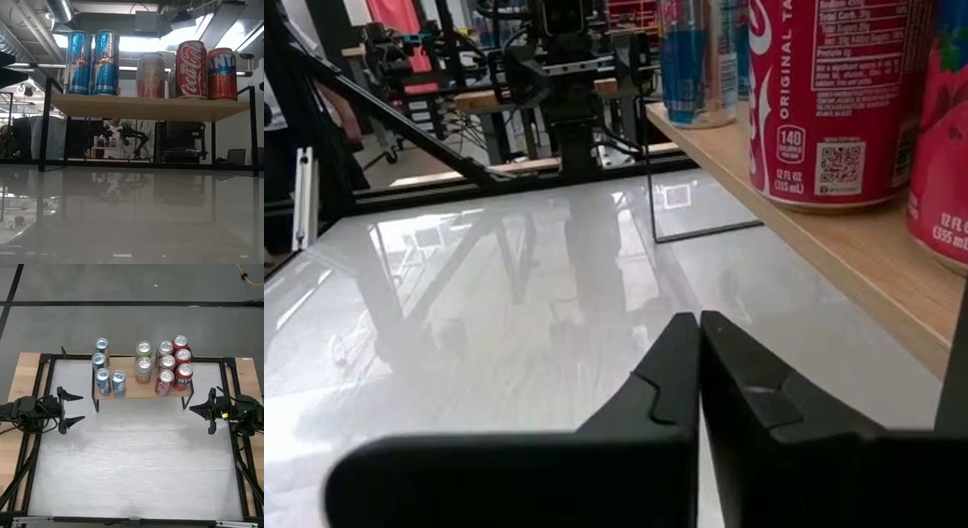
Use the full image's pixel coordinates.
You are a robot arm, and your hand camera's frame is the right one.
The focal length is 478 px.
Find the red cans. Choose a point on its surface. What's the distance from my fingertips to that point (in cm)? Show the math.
Where the fingertips would meet: at (697, 344), depth ≈ 10.9 cm
Red cans: at (838, 88), depth ≈ 17.4 cm
Ahead = object depth - fingertip depth = 17.4 - 10.9 = 6.5 cm
Right of the fingertips ≈ 5.8 cm
Down from the fingertips ≈ -8.3 cm
Distance = sqrt(ahead^2 + right^2 + down^2) = sqrt(6.5^2 + 5.8^2 + (-8.3)^2) = 12.0 cm
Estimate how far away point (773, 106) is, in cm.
19.1
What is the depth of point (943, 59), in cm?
13.6
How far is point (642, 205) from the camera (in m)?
0.645
